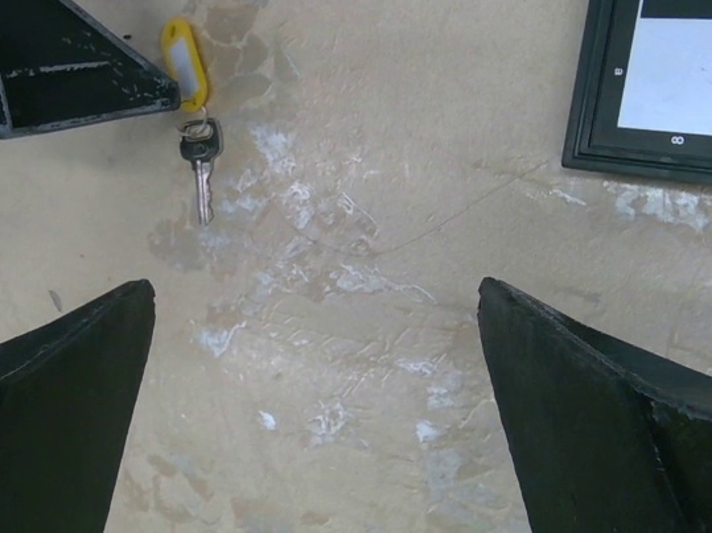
From the camera's view, if the gripper moved a little leftward, would the space between it and the yellow key tag at <180, 45> get larger or smaller? Format: JSON Answer: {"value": "smaller"}
The thin metal key at <200, 131> lands on which side, left or right, if the image is flipped top-to-bottom? Format: JSON Answer: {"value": "left"}
Looking at a transparency of this image from its reverse side, is the thin metal key at <200, 131> to the left or right? Format: JSON Answer: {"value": "right"}
